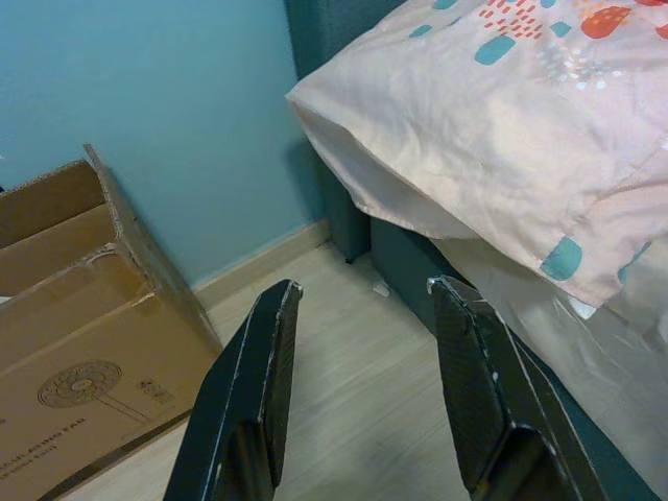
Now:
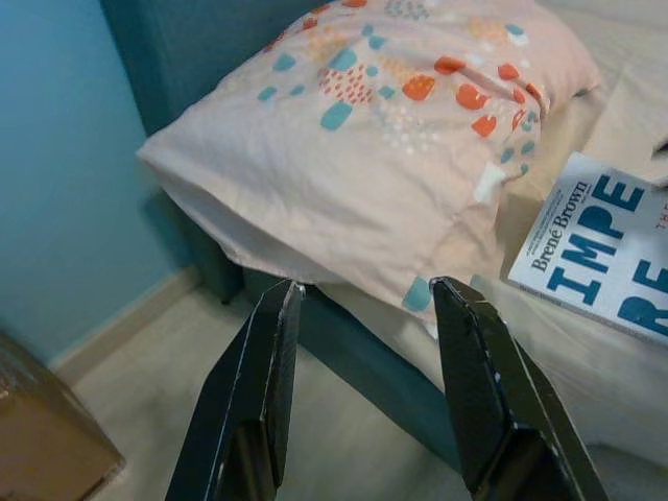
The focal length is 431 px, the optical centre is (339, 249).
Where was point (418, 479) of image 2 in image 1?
hidden
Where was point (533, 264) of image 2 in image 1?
out of view
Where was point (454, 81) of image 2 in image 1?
[658, 9]
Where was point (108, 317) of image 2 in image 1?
[243, 256]
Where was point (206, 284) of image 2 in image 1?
[333, 240]
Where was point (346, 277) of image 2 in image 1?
[476, 228]
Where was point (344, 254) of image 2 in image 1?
[479, 202]
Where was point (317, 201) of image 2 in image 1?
[457, 142]
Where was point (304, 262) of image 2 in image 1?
[432, 209]
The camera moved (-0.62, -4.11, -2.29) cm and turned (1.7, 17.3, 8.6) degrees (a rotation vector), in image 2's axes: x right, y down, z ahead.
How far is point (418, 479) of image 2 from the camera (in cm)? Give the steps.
Same point in image 1: hidden, so can't triangulate
Depth by eye ≈ 75.7 cm
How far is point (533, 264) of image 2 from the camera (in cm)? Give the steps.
Same point in image 1: out of view, so can't triangulate
Depth by eye ≈ 42.7 cm
